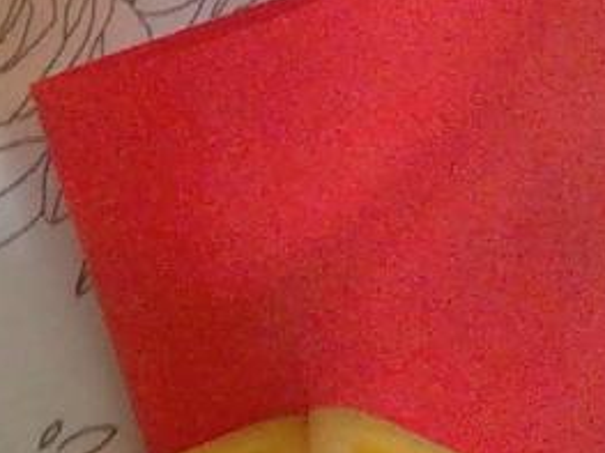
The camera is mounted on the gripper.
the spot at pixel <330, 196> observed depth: 9.8 cm.
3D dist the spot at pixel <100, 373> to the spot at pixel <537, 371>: 5.5 cm.
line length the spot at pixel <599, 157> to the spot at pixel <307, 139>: 4.4 cm.
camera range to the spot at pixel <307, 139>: 9.7 cm.
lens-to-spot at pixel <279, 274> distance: 9.6 cm.
